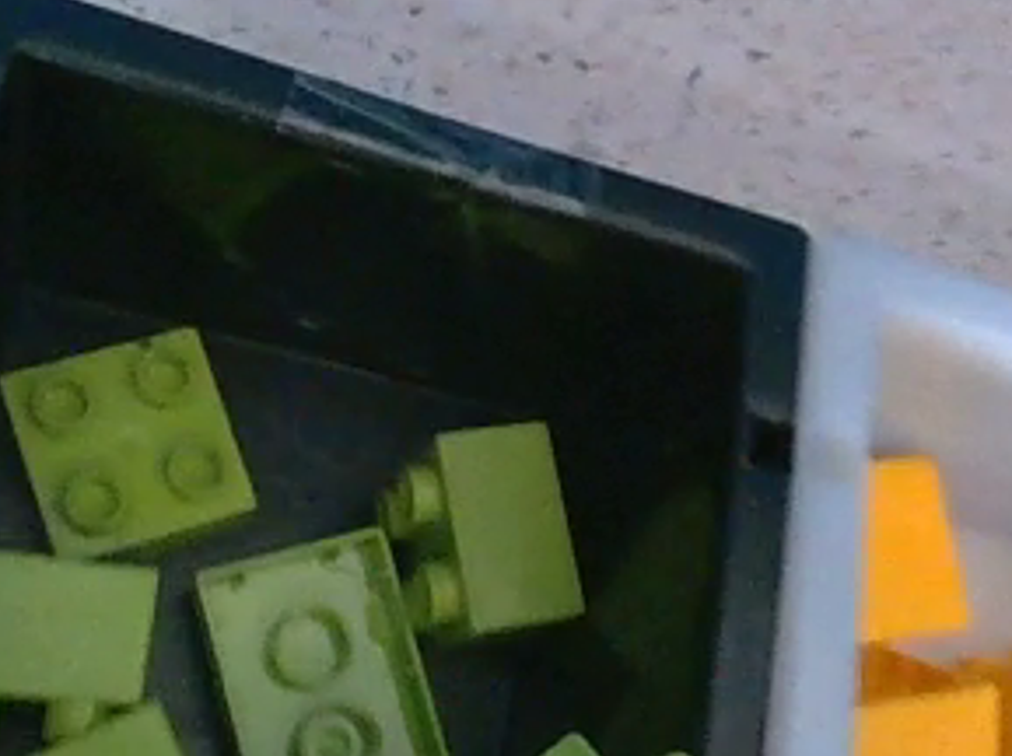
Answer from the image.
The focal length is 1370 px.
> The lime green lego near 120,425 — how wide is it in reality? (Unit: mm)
~31 mm
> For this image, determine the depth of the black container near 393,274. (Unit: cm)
~21.0 cm
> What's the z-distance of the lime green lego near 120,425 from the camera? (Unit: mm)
~213 mm
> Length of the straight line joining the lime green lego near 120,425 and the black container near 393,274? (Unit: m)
~0.049 m
